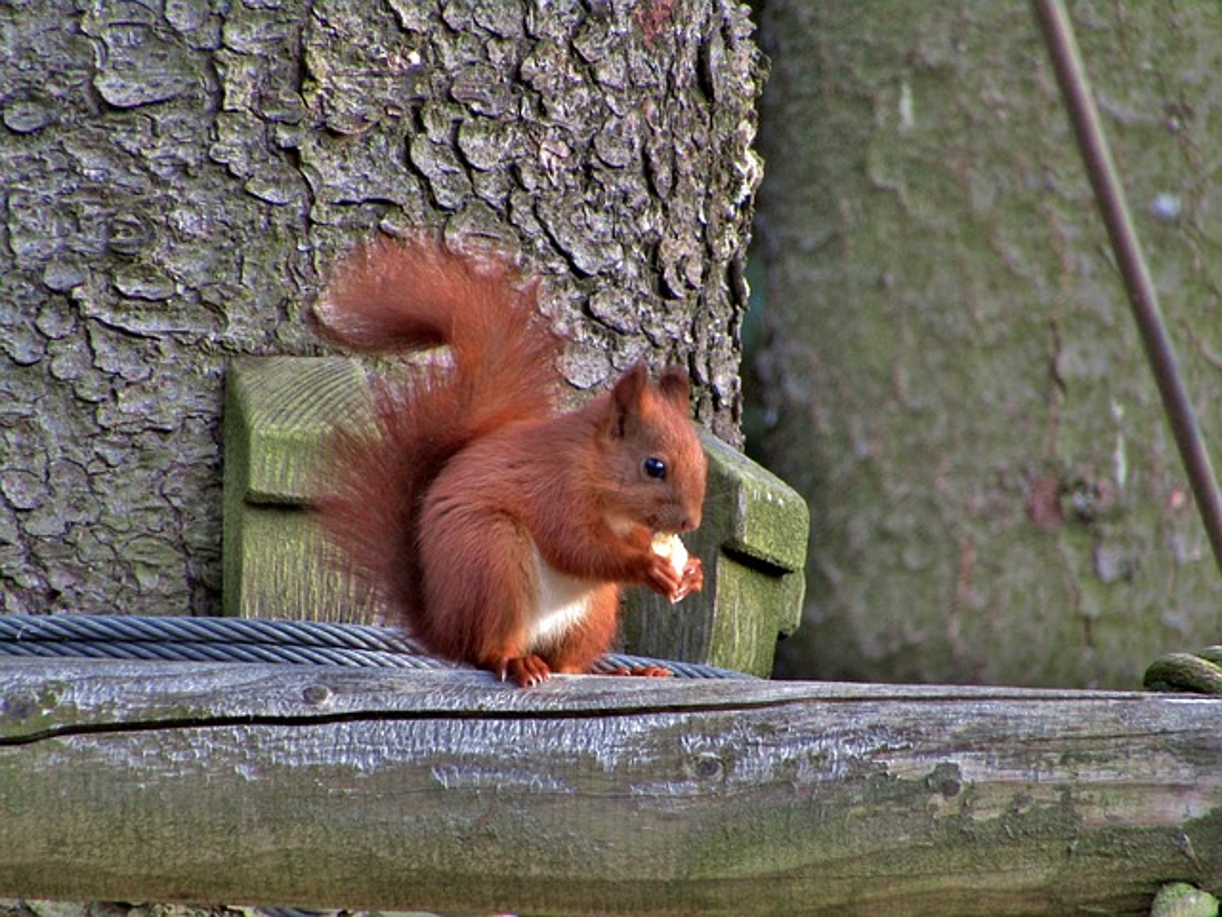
Need depth of the red squirrel at (x=499, y=469) from the camera. Roughly is fine.

1.3 m

In this image, is the red squirrel at (x=499, y=469) narrower than 0.3 m? True or false?

true

